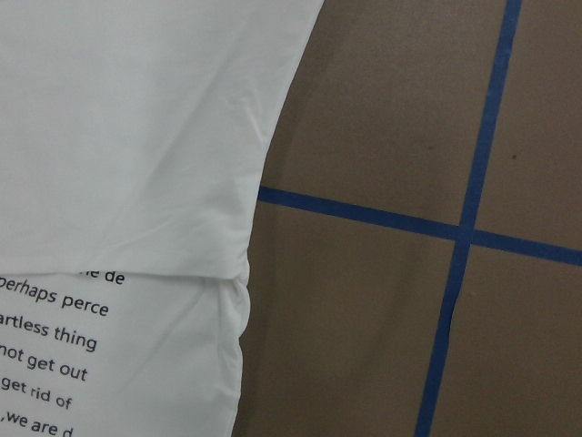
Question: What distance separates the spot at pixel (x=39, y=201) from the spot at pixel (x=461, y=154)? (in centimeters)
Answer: 28.5 centimeters

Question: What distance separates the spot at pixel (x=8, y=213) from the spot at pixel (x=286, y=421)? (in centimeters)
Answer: 23.5 centimeters

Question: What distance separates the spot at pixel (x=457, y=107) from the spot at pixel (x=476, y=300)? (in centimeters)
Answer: 12.9 centimeters

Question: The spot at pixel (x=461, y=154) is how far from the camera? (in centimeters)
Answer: 28.0 centimeters

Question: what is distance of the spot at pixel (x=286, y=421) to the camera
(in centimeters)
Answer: 28.3 centimeters

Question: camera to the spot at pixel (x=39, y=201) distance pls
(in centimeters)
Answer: 28.4 centimeters

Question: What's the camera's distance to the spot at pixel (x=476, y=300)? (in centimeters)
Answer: 28.0 centimeters

